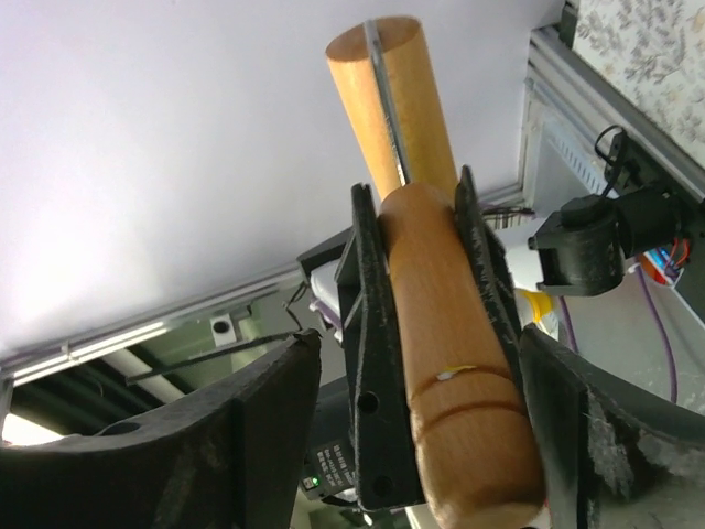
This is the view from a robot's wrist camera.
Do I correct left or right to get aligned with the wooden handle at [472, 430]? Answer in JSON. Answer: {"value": "right"}
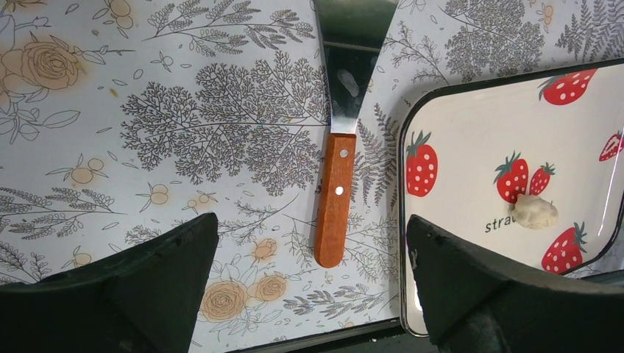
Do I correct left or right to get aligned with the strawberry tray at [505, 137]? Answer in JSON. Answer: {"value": "right"}
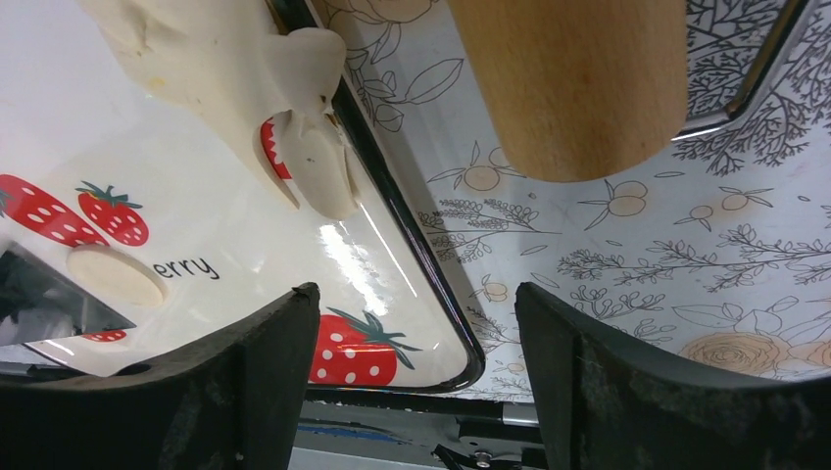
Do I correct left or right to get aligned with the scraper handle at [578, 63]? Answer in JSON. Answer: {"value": "right"}
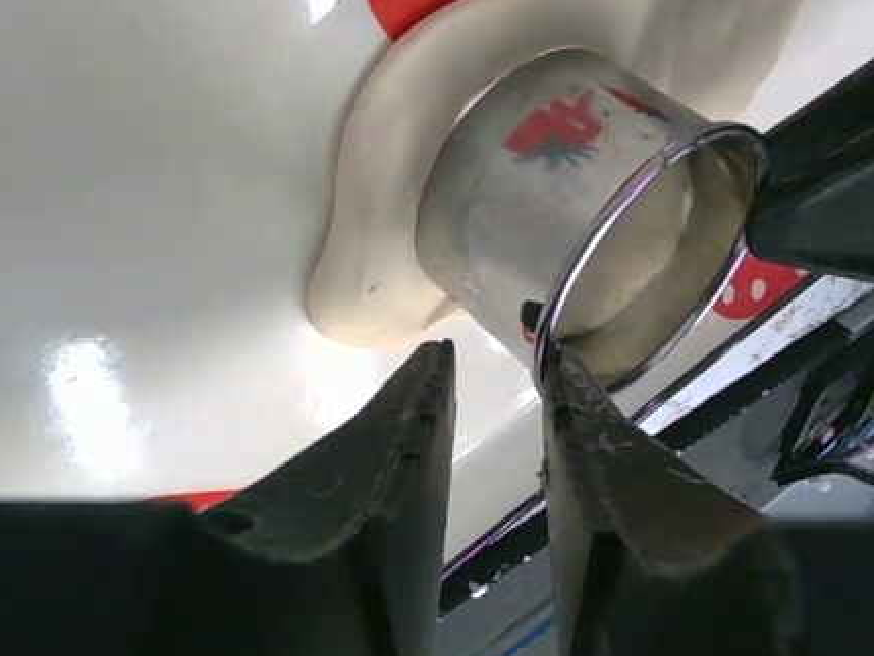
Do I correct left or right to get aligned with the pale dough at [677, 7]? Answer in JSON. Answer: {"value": "right"}
